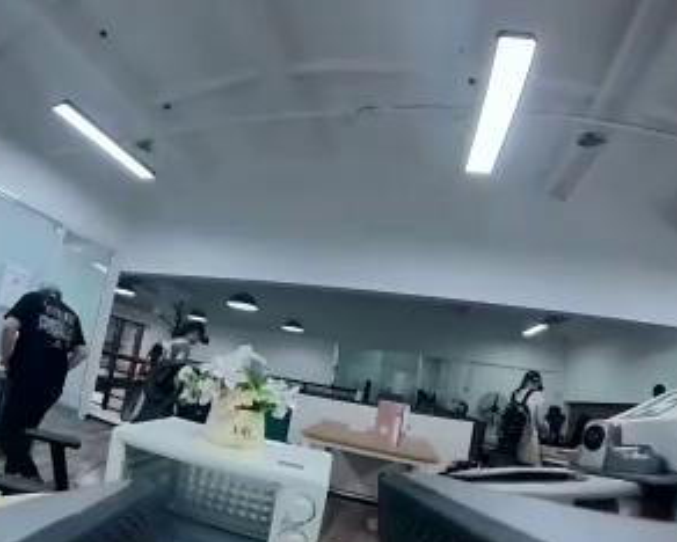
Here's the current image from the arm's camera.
Less than 600 cm from the camera: is that where pixel (151, 269) is? Answer yes or no. Answer: Yes
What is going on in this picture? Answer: It shows an indoor room, seen at a tilt, with a white microwave topped by a pot of flowers in front and several people standing further back under bright ceiling lights.
From this vantage point, how far off is pixel (328, 272) in centimeters? Answer: Roughly 388 cm
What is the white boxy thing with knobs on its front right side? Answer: It is a microwave oven.
Which is at a greater distance from the camera, pixel (270, 501) or pixel (209, 272)? Answer: Pixel (209, 272)
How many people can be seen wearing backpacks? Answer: Two people
Seen from the camera, which is farther off, the oven at (216, 519) or pixel (112, 177)? Answer: Pixel (112, 177)
